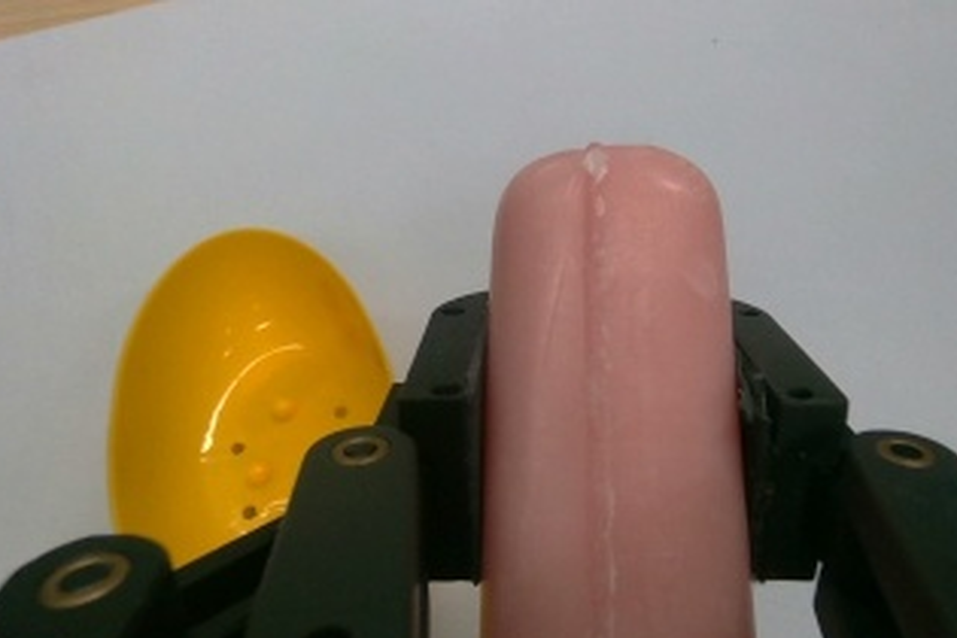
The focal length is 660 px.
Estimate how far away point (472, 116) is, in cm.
29.6
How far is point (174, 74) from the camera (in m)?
0.293
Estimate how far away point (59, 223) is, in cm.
25.6
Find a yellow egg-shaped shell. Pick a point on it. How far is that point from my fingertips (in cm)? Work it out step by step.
Where the fingertips would meet: at (582, 336), depth: about 10.8 cm
Yellow egg-shaped shell: at (235, 402), depth: about 20.0 cm
Ahead = object depth - fingertip depth = 20.0 - 10.8 = 9.2 cm
Right of the fingertips: about -10.1 cm
Down from the fingertips: about 1.6 cm
Total distance = sqrt(ahead^2 + right^2 + down^2) = sqrt(9.2^2 + (-10.1)^2 + 1.6^2) = 13.8 cm
